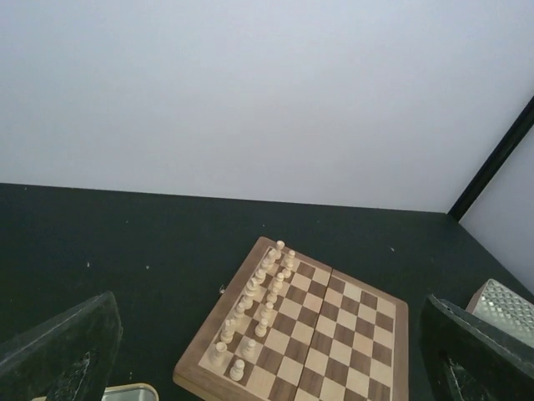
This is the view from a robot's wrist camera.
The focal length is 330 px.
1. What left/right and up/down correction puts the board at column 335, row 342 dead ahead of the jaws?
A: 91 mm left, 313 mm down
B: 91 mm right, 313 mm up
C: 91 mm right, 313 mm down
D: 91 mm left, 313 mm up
C: 91 mm right, 313 mm down
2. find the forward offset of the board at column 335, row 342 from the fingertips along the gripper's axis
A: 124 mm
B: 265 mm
B: 265 mm
